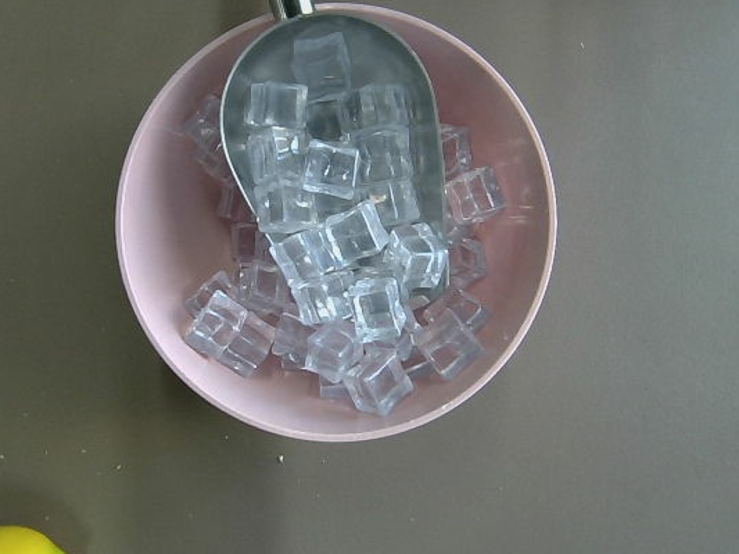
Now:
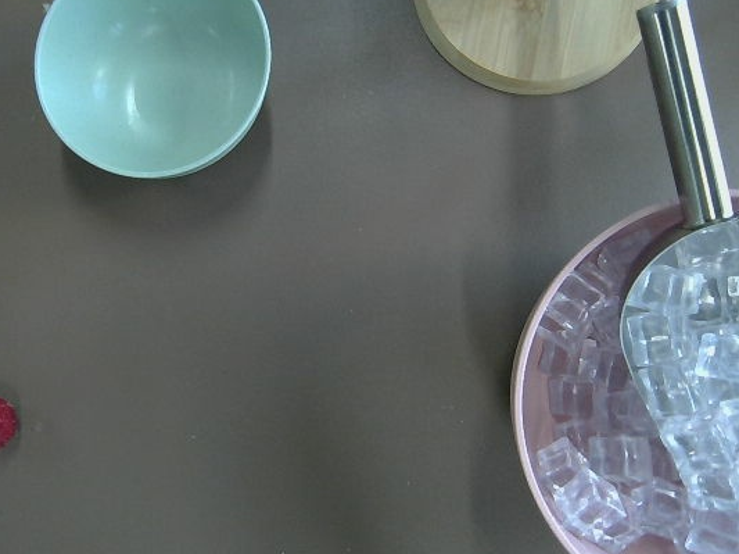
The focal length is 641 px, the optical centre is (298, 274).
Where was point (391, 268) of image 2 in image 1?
[99, 118]
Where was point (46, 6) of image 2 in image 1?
out of view
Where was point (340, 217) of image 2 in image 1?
[53, 66]
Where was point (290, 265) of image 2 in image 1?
[1, 113]
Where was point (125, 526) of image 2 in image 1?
out of view
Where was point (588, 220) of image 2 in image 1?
hidden
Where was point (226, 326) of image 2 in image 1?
out of view
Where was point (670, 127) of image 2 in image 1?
out of view
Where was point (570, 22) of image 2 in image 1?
out of view
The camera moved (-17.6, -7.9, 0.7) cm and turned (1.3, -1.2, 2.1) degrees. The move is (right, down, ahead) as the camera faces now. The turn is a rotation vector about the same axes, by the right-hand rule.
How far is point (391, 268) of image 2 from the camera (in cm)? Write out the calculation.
Match in image 1: (99, 118)
Lens distortion: small
Without the rotation = (99, 118) rotated by (-1.3, 1.2, -2.1) degrees = (109, 141)
Shift in x = 109 - 391 = -282 px
Pixels from centre = 109 - 298 = -189 px
Depth = (focal length * move right - pixels from centre * move ahead) / shift = (641 * (-17.6) - (-189) * 0.7) / (-282) = (-11281.6 - (-132.3)) / (-282) = -11149.3 / (-282) = 39.5 cm
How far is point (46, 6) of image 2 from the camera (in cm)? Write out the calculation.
Match in image 1: out of view, so can't triangulate
Depth: about 42.5 cm
